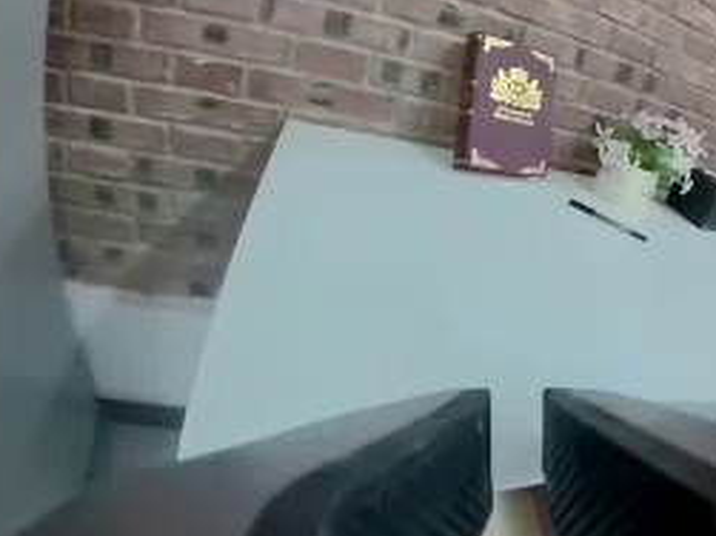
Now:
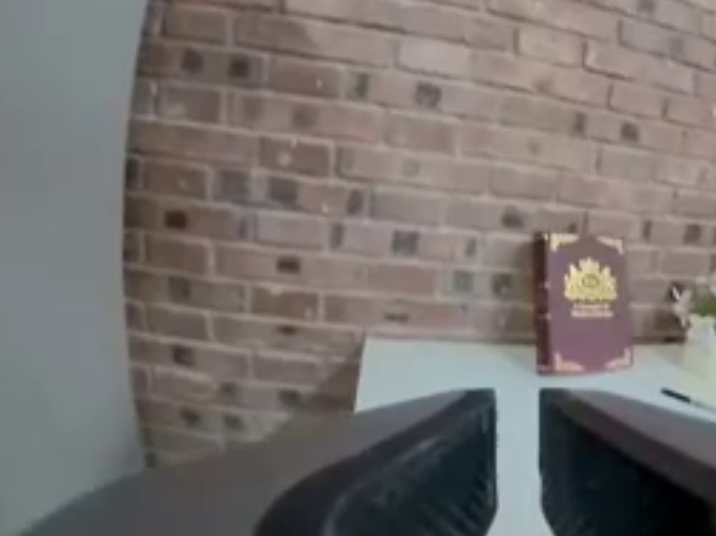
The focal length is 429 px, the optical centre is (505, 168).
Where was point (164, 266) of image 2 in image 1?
[88, 32]
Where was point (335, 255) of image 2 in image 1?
[264, 28]
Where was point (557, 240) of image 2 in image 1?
[491, 43]
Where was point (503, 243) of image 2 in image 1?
[436, 41]
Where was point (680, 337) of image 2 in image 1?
[595, 168]
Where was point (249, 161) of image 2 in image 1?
out of view
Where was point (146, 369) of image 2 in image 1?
[62, 144]
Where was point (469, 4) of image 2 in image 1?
out of view
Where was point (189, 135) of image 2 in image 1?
out of view
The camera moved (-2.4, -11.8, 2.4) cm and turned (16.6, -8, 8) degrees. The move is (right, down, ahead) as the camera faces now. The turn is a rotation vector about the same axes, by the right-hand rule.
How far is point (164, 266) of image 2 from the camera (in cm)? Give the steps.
In image 1: (88, 32)
Lens distortion: too large to triangulate
Estimated depth ≈ 56.5 cm
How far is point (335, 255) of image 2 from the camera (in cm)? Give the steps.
In image 1: (264, 28)
Lens distortion: too large to triangulate
Estimated depth ≈ 63.8 cm
